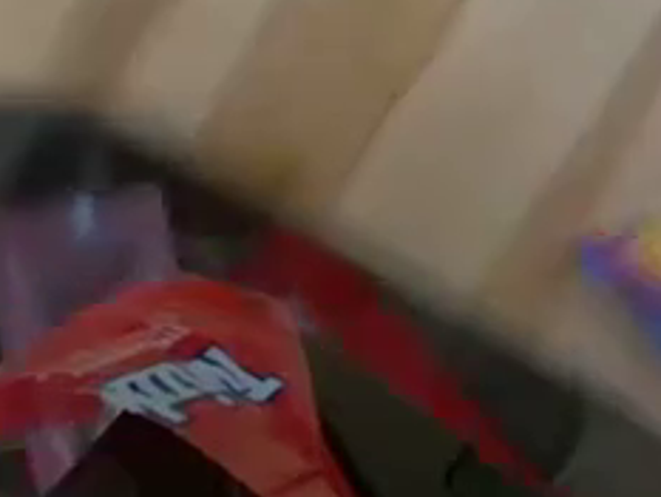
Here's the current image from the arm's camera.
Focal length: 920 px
Query: How much is the distance from pixel (554, 49) to pixel (526, 279)? (Unit: cm) Roughly is fine.
Result: 6
Query: How much is the distance from pixel (339, 390) to pixel (126, 18)? (Unit: cm) Roughly is fine.
Result: 17
Query: How much is the distance from pixel (52, 103) to pixel (1, 251)? (Unit: cm) Roughly is fine.
Result: 4
Query: Depth-wise, pixel (339, 390) or pixel (1, 251): which comes first?
Result: pixel (339, 390)
Query: In this picture, how far from the camera is pixel (126, 18)? (Unit: cm) Roughly is fine.
Result: 24
Query: Tell me the distance from the viewpoint to pixel (52, 103). (Unit: cm) Roughly is fine.
Result: 24
Query: how far away is pixel (526, 279) from the camera in this shot
(Unit: cm) Roughly is fine.
Result: 27
Query: depth from camera for pixel (446, 78)
(Unit: cm) Roughly is fine.
Result: 25
